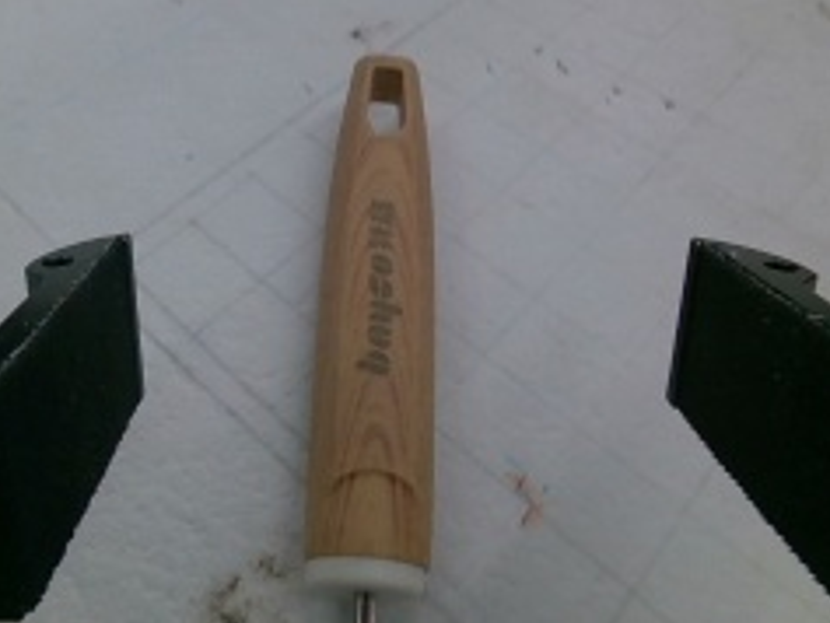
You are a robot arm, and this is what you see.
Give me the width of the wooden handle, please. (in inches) 0.9
